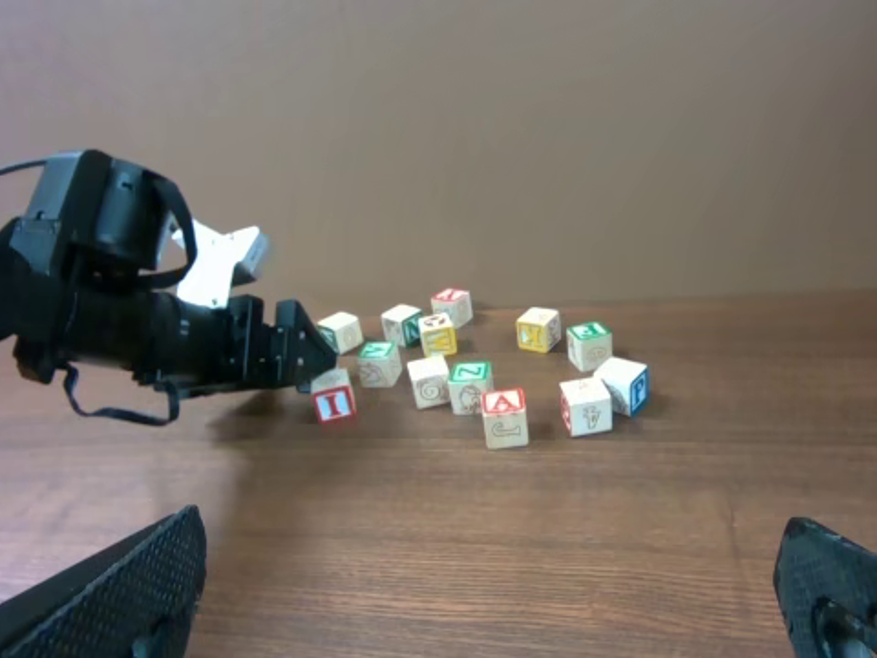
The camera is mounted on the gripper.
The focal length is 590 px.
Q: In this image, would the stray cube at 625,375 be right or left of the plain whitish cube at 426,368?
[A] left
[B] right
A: [B]
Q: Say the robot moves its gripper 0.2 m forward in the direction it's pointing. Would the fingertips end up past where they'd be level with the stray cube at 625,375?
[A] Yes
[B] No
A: [B]
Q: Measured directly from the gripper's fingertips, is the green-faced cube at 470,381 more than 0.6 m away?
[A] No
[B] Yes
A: [A]
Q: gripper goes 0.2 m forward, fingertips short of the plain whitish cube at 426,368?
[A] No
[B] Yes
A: [B]
